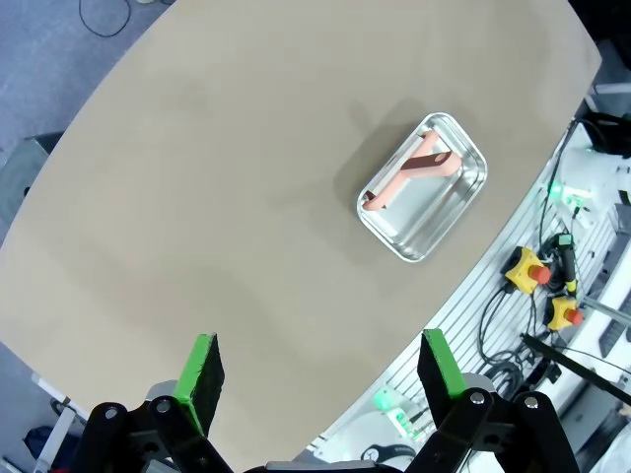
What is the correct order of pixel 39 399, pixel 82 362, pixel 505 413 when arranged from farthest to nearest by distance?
pixel 39 399, pixel 82 362, pixel 505 413

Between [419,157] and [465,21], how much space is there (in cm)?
29.1

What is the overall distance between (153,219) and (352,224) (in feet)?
0.879

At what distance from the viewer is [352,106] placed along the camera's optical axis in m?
0.456

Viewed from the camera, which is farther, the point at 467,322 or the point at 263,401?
the point at 467,322

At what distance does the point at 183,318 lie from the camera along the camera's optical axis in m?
0.468

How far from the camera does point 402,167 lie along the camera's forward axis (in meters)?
0.417

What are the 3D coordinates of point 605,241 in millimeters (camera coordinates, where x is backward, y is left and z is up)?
(-827, -885, 1)

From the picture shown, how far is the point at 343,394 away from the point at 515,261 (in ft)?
1.612

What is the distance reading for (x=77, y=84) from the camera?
1.064m

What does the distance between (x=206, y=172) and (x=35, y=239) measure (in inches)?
10.82

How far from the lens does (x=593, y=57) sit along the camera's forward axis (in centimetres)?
53.0

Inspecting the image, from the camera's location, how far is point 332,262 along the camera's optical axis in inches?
19.49

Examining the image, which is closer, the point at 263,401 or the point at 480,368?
the point at 263,401

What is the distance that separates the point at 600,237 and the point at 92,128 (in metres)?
1.224

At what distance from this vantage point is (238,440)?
0.526 m

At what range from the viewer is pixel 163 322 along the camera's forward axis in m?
0.462

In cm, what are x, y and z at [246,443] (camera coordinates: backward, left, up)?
(-53.1, 11.3, -34.0)

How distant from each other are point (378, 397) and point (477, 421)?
72.3 cm

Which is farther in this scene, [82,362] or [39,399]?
[39,399]

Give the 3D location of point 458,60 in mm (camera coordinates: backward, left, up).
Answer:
(-473, -224, 281)

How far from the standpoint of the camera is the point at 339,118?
1.497 feet

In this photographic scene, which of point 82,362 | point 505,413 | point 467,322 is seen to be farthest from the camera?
point 467,322
